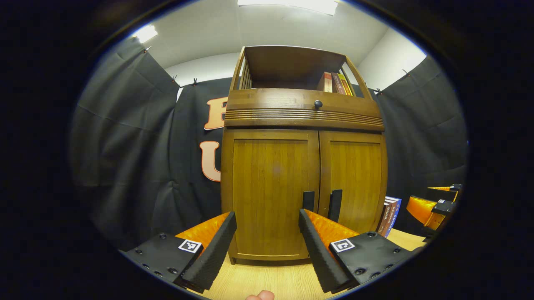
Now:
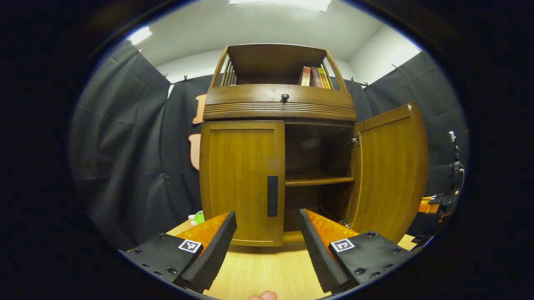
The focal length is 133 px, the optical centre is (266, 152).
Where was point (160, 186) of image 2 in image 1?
[169, 195]
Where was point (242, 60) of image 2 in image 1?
[259, 63]
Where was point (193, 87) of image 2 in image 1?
[204, 91]
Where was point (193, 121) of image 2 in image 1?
[205, 127]
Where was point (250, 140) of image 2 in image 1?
[282, 151]
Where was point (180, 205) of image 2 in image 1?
[189, 215]
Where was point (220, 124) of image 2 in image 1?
[246, 133]
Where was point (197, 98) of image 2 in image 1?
[209, 103]
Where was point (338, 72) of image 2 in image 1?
[360, 79]
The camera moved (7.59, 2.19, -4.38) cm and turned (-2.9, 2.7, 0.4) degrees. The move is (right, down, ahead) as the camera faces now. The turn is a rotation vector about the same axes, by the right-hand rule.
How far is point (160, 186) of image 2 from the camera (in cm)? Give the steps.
Match in image 1: (169, 195)
Lens distortion: too large to triangulate
Depth ≈ 75.2 cm
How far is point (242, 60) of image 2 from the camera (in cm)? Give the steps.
Match in image 1: (259, 63)
Lens distortion: too large to triangulate
Depth ≈ 66.3 cm
